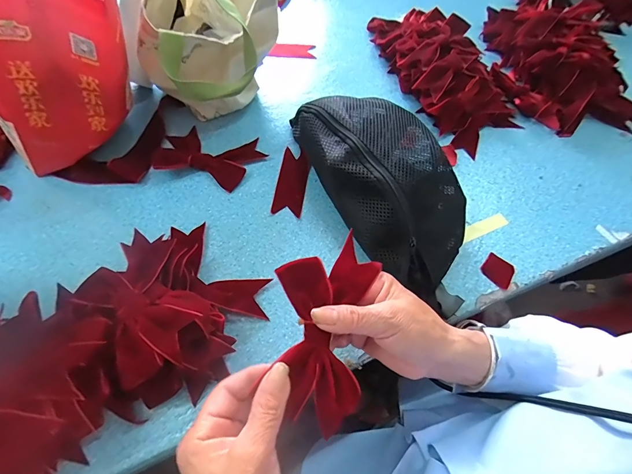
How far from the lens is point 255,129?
1.575ft

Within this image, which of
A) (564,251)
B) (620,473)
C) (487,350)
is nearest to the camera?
(620,473)

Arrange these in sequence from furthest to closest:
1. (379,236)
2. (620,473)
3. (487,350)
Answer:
(379,236), (487,350), (620,473)

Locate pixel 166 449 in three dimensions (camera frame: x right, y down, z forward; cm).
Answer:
(-13.1, 18.7, 28.7)

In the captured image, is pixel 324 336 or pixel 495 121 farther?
pixel 495 121

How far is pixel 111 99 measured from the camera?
36.7cm

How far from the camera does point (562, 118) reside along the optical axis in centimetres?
48.2

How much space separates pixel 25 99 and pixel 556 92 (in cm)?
71.3

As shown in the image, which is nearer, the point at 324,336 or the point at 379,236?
the point at 324,336

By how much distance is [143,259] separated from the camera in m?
0.321

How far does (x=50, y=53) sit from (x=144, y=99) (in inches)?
7.54

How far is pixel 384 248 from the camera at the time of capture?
345 mm

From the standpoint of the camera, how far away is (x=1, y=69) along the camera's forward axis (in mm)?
305

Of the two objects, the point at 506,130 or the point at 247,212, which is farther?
the point at 506,130

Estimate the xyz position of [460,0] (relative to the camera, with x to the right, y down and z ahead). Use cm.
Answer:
(38.2, -62.6, 86.0)

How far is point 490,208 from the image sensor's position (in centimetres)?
42.5

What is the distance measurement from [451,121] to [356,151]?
213 mm

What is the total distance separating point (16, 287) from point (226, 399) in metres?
0.294

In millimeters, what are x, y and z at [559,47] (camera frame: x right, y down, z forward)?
(373, -291, 499)

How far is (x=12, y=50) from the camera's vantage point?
0.297m

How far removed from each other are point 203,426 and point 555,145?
1.847ft

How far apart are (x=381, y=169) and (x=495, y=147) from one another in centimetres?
23.9

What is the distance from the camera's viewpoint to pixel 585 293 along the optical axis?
1090 millimetres
